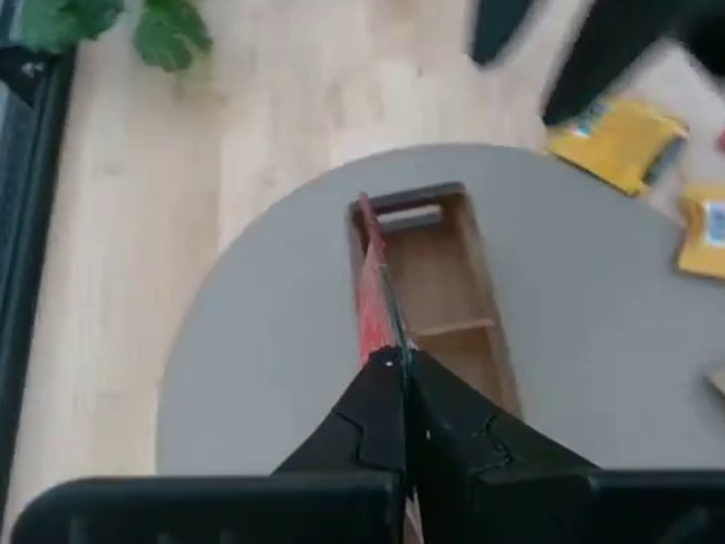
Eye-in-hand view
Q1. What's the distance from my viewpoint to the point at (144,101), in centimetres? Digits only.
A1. 45.0

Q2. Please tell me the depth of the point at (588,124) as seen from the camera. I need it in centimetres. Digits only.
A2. 35.0

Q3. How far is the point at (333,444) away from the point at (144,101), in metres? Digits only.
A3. 0.467

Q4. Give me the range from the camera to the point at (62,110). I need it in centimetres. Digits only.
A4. 46.3

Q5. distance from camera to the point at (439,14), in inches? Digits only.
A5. 16.7

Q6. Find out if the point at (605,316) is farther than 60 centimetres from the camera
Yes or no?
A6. no

